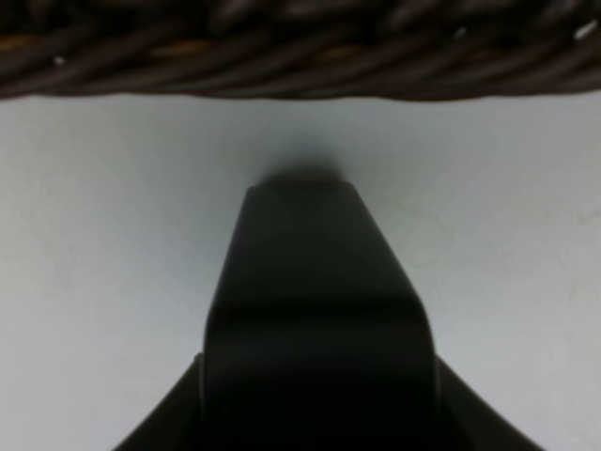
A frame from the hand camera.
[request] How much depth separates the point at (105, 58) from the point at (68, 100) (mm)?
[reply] 103mm
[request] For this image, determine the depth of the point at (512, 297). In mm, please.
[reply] 200mm
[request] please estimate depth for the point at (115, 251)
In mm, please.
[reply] 187mm
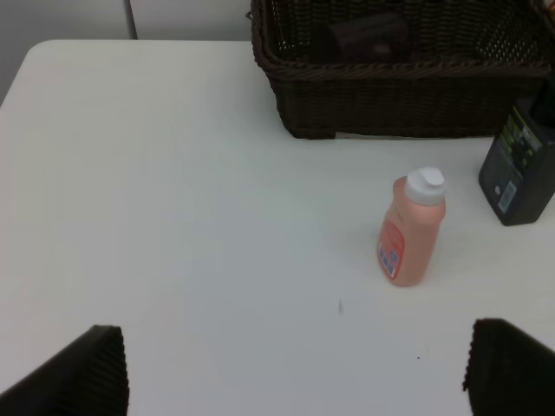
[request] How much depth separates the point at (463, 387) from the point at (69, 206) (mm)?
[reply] 118mm
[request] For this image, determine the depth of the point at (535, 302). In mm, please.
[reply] 434mm
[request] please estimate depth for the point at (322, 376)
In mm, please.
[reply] 389mm
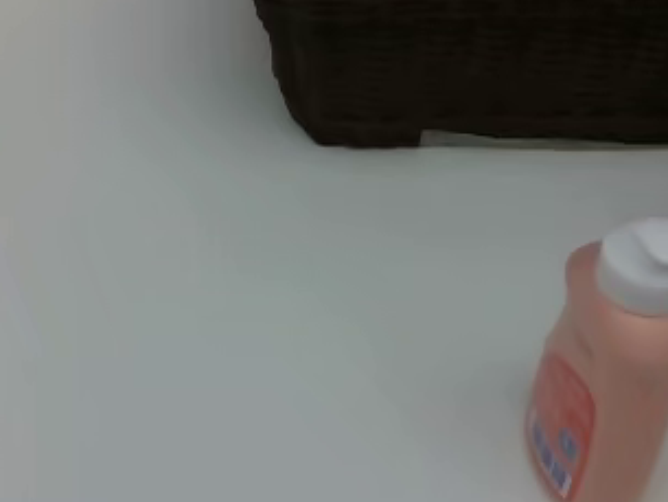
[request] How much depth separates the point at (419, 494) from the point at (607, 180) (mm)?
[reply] 111mm
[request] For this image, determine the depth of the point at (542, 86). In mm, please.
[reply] 538mm
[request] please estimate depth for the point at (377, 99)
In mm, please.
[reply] 542mm
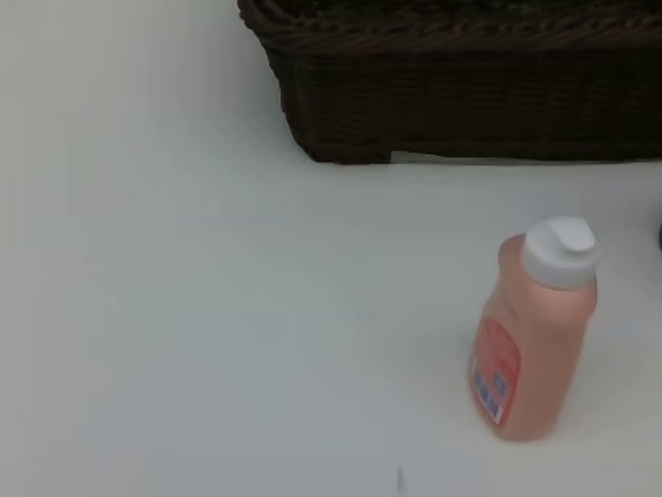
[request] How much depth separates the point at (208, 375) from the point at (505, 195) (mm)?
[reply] 94mm
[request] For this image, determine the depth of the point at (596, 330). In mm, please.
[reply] 490mm
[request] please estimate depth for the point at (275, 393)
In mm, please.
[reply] 453mm
